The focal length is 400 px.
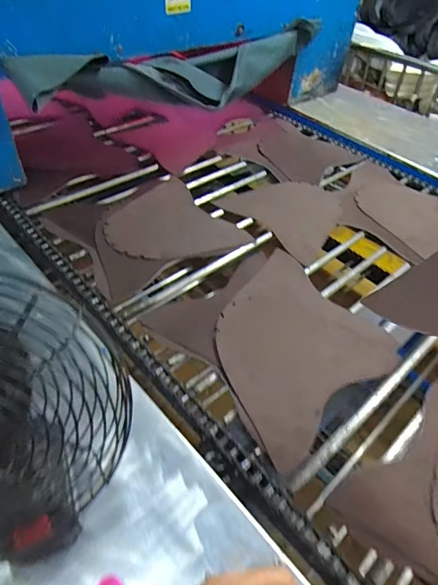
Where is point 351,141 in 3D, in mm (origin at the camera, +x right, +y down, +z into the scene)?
(364, -413, 1091)

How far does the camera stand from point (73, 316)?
1.012ft

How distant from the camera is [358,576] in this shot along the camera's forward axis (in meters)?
0.418

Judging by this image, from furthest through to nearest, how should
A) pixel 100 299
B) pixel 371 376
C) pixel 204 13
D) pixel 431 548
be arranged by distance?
pixel 204 13
pixel 100 299
pixel 371 376
pixel 431 548

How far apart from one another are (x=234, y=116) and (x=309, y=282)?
2.204ft

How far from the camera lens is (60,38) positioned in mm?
707

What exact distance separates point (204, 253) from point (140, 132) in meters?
0.518

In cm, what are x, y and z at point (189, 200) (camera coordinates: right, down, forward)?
(-6.2, -19.4, 84.1)

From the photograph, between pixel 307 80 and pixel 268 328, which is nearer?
pixel 268 328

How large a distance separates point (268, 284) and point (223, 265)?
0.089m

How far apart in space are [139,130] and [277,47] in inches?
15.95

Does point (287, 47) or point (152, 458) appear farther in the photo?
point (287, 47)

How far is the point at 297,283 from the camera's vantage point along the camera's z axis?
2.283 feet

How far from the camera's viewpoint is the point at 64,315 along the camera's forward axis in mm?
302

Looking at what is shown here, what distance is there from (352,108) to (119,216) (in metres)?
0.849

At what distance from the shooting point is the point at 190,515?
0.422 m

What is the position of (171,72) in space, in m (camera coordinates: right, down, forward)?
(-0.099, -0.456, 0.825)

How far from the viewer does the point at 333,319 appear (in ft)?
2.091

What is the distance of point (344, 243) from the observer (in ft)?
2.591

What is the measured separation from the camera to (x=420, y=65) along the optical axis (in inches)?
57.97

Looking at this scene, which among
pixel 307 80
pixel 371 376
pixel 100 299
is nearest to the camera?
pixel 371 376

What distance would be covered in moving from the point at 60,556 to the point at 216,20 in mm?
1002

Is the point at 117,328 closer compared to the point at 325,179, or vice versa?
the point at 117,328
